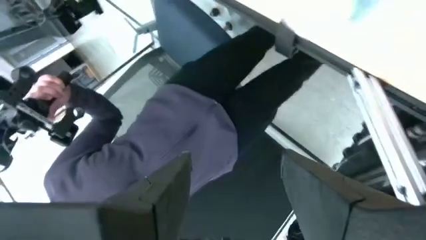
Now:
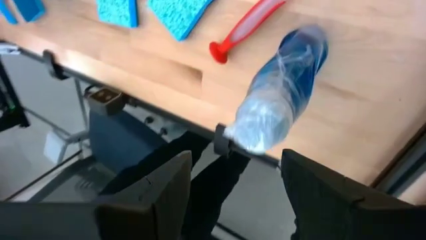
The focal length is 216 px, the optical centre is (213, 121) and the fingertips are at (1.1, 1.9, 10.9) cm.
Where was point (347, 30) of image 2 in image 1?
out of view
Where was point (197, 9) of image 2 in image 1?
out of view
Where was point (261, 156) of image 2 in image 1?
[330, 59]
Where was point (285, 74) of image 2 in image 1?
out of view
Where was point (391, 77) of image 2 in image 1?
out of view
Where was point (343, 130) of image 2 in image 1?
out of view
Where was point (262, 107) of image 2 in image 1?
out of view
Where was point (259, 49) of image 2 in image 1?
out of view
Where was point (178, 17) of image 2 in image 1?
out of view
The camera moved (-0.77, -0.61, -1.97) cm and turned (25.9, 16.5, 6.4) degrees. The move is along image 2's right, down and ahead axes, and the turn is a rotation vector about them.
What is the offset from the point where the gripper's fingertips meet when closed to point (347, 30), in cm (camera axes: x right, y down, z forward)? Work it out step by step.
Match in image 1: out of view, so can't triangulate
Estimated depth: about 20.6 cm
Right of the camera: about 12.9 cm
Down from the camera: about -8.8 cm
From the fingertips = (right, down, depth) - fingertips = (12.9, -8.8, 20.6) - (1.1, 1.9, 10.9) = (11.8, -10.7, 9.7) cm
Is that point where the fingertips would close? no
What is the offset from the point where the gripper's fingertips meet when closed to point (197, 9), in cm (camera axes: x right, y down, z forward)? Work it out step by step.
Match in image 1: out of view, so can't triangulate
Estimated depth: about 24.6 cm
Right of the camera = (x - centre x) * depth / focal length = (197 - 213) * 24.6 / 216 = -1.8 cm
Down from the camera = (y - centre y) * depth / focal length = (9 - 121) * 24.6 / 216 = -12.8 cm
From the fingertips = (right, down, depth) - fingertips = (-1.8, -12.8, 24.6) - (1.1, 1.9, 10.9) = (-2.9, -14.7, 13.7) cm
Is that point where the fingertips would close? no
